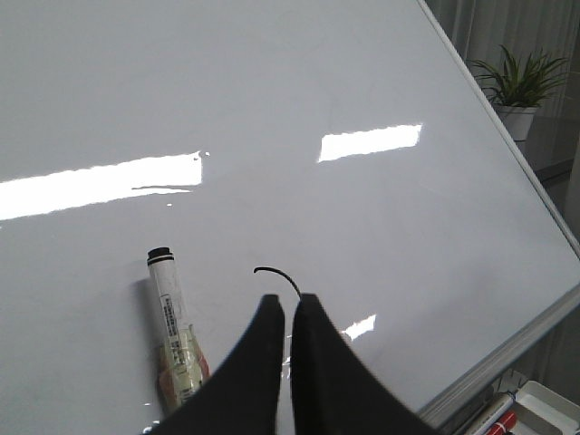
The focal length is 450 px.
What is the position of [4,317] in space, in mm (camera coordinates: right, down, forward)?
(-145, 60, 228)

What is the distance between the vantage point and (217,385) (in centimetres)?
7.2

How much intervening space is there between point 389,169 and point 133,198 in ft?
0.886

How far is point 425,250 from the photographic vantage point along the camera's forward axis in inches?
17.34

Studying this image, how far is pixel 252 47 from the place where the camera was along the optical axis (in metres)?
0.426

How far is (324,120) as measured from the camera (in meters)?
0.441

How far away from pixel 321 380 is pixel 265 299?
0.033 meters

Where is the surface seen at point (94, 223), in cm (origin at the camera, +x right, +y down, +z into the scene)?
(-11.9, 1.4, 27.3)

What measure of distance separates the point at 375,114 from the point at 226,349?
31.2 cm

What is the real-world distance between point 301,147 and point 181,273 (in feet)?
0.557

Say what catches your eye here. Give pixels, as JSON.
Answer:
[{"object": "potted plant", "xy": [521, 86]}]

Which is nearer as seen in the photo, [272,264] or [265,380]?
[265,380]

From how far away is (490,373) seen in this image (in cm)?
40.3

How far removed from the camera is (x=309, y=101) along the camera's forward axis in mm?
440

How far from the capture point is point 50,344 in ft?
0.768

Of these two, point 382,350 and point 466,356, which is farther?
point 466,356

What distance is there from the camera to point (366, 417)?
2.56 inches

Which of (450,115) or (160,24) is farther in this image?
(450,115)
